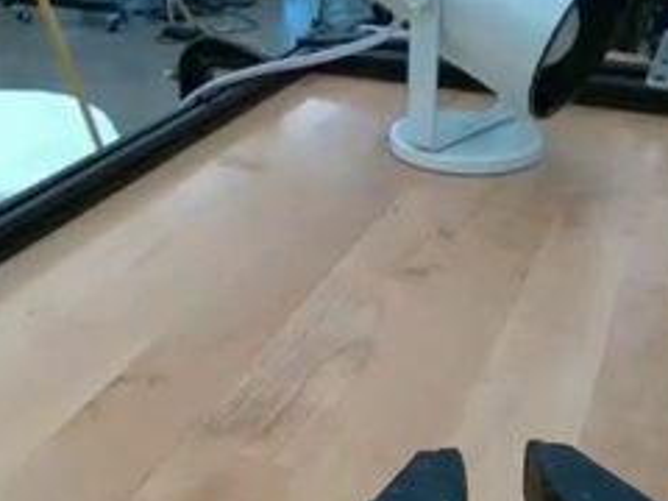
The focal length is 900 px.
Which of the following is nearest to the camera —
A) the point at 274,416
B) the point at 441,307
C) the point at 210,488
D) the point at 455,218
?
the point at 210,488

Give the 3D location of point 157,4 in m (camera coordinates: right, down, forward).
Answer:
(-0.801, -1.123, 4.296)

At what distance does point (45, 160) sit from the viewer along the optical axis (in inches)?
48.08

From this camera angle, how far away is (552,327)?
0.42m

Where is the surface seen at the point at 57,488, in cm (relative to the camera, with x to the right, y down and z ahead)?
(-10.1, 8.7, 33.2)

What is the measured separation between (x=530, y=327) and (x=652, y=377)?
0.06 metres

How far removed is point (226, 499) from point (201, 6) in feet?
14.09

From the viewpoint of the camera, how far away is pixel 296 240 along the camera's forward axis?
0.51 meters

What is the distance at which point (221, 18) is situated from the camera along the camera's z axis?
4.13 metres

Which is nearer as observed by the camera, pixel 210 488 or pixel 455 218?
pixel 210 488

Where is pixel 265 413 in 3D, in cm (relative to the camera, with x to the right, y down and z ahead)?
(-2.7, 6.7, 37.0)

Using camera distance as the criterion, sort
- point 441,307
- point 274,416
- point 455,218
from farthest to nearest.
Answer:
1. point 455,218
2. point 441,307
3. point 274,416

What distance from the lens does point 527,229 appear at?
52.0cm

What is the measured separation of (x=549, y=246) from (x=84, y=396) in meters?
0.26

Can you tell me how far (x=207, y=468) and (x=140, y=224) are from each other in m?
0.23

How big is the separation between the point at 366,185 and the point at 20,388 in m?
0.26

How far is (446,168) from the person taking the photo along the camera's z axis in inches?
23.40

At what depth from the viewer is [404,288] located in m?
0.46

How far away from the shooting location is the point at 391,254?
0.49 metres

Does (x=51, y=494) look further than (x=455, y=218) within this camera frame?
No

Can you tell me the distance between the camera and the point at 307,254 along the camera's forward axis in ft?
1.63

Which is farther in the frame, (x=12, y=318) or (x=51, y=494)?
(x=12, y=318)

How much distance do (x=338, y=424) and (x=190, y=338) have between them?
97 mm
